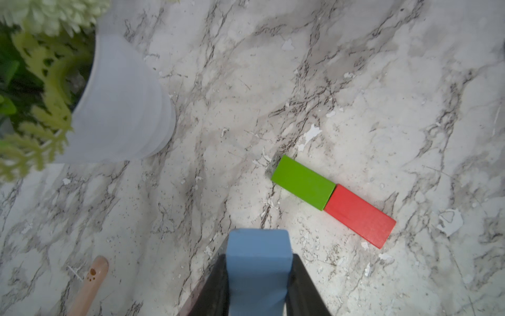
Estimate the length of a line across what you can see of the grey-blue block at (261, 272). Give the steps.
Real size ~ 2.6 cm
Endpoints: (227, 272), (289, 272)
Size in pixels = 289 - 227 = 62 px
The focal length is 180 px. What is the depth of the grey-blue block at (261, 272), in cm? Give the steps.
Depth = focal length * real size / size in pixels = 180 * 2.6 / 62 = 7.5 cm
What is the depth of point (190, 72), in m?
0.237
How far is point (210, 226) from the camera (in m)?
0.210
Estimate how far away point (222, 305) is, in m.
0.072
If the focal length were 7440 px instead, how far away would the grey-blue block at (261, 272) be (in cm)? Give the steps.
Depth = focal length * real size / size in pixels = 7440 * 2.6 / 62 = 312.0 cm
